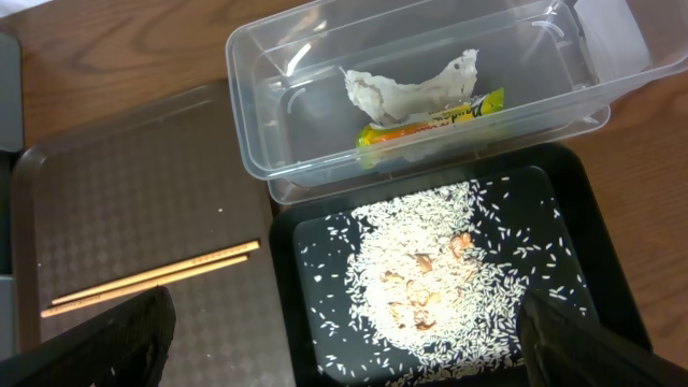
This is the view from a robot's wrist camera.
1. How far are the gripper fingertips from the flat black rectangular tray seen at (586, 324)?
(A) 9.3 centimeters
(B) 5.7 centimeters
(B)
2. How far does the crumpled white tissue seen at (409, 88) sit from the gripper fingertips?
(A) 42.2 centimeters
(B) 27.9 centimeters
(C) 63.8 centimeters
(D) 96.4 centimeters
(B)
